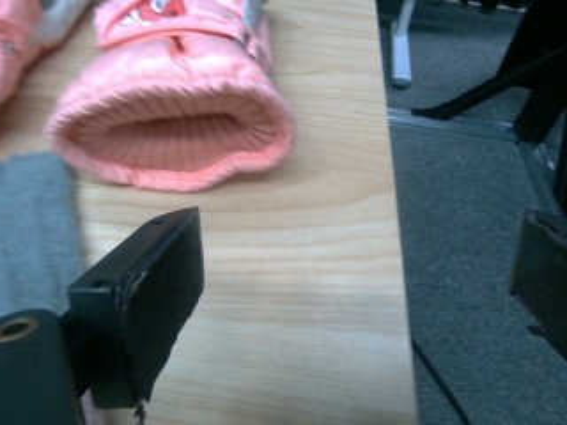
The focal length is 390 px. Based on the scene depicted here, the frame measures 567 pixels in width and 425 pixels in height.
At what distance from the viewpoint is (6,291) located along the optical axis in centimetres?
13.7

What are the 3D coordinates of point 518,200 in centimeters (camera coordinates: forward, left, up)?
(102.5, -66.1, 3.2)

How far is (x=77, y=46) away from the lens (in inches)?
10.36

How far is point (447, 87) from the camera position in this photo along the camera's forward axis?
1372mm

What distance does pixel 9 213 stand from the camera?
160 mm

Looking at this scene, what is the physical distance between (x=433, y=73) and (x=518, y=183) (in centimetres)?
59.0

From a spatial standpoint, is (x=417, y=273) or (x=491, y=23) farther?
(x=491, y=23)

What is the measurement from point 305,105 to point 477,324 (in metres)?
0.75

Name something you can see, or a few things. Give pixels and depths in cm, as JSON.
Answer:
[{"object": "grey floor", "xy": [475, 266], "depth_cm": 88.2}]

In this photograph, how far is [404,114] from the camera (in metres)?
1.25

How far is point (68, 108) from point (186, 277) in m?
0.10

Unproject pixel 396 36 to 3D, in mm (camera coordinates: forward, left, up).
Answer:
(1525, -459, 717)

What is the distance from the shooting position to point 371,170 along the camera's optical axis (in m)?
0.20

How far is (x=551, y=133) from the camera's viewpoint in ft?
3.85

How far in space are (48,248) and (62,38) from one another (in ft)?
0.56

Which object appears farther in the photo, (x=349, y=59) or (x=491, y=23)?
(x=491, y=23)

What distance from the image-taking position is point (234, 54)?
5.97 inches

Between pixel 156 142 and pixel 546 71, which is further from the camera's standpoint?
pixel 546 71
